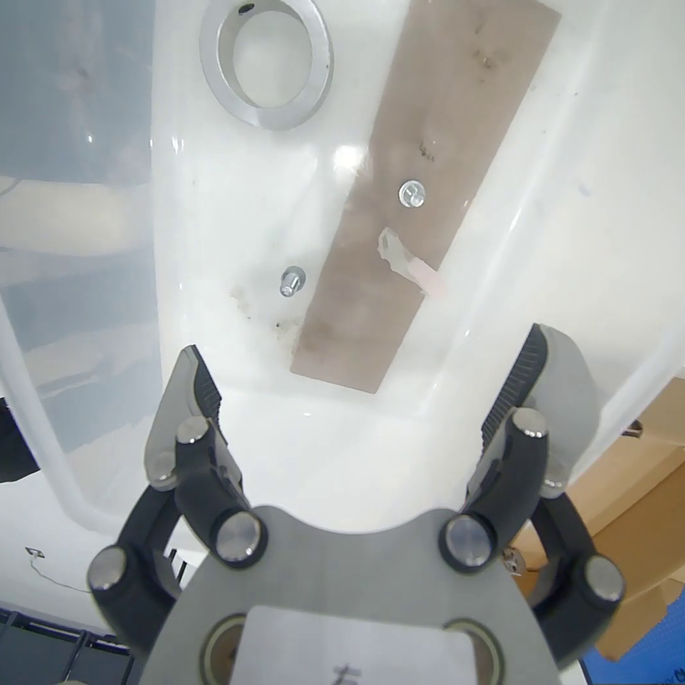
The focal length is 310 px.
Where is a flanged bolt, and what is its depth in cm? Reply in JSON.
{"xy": [410, 194], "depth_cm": 15.0}
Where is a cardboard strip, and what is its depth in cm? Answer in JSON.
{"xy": [444, 130], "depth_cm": 13.7}
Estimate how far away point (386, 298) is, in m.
0.18
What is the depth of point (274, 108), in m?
0.12
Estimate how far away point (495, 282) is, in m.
0.18
